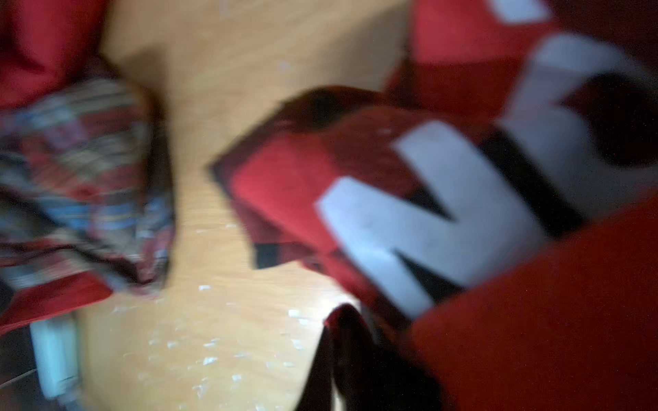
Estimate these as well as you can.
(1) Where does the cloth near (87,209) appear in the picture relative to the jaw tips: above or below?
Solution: Above
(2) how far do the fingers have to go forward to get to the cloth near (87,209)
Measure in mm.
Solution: 117 millimeters
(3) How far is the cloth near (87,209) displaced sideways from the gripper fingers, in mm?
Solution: Left: 211 millimeters
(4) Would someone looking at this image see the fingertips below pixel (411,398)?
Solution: No
